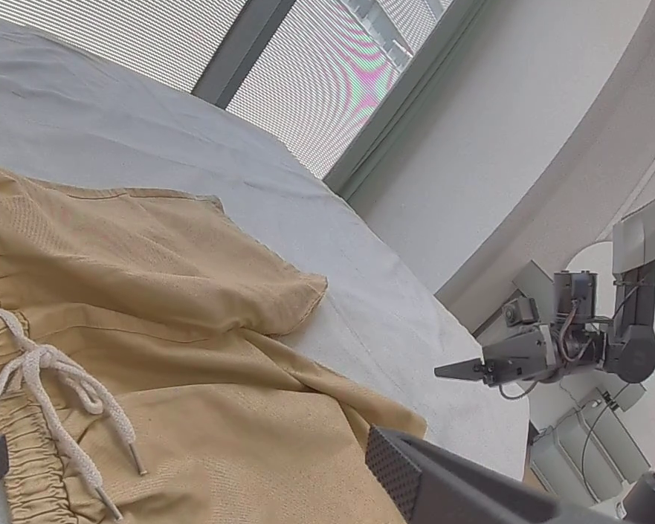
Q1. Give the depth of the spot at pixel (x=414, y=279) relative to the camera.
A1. approximately 50.8 in

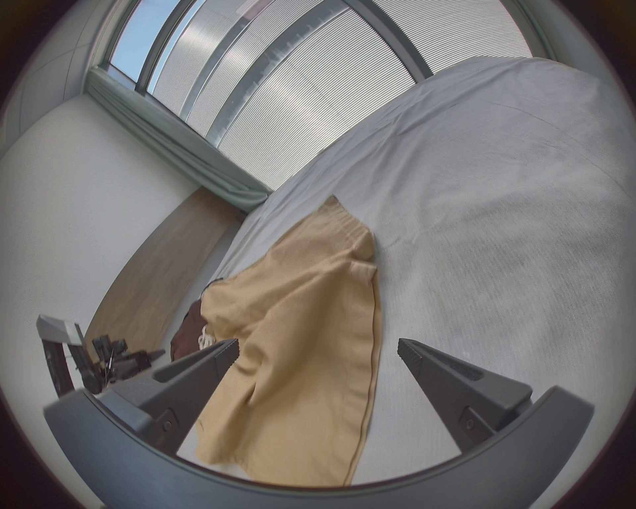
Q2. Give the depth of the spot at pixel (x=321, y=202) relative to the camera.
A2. approximately 15.2 in

